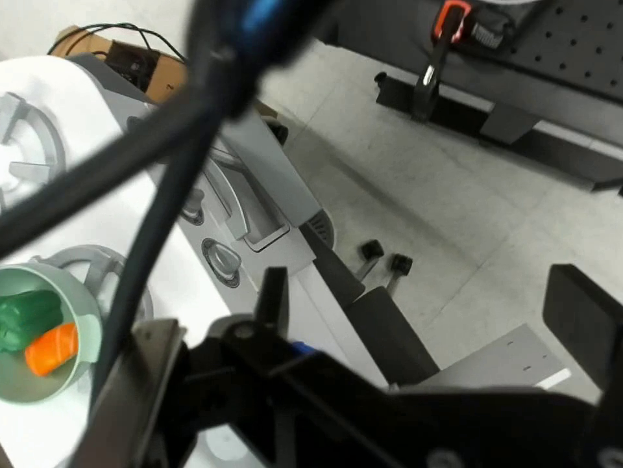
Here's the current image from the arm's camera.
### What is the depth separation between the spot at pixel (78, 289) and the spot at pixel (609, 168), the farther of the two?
0.683 meters

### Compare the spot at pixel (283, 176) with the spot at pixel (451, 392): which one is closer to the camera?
the spot at pixel (451, 392)

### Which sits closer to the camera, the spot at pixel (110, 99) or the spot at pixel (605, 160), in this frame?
the spot at pixel (110, 99)

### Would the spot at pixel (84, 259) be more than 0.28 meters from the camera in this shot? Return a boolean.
true

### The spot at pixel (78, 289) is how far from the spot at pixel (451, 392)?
0.383 meters

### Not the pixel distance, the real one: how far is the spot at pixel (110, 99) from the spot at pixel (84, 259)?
0.158 meters

